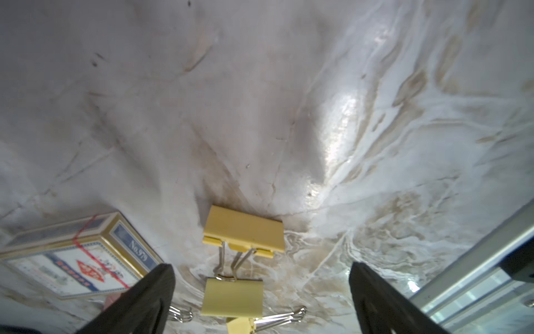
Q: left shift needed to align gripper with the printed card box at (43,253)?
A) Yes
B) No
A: A
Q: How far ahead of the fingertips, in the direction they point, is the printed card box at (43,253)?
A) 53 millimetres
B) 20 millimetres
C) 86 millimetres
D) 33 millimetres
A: B
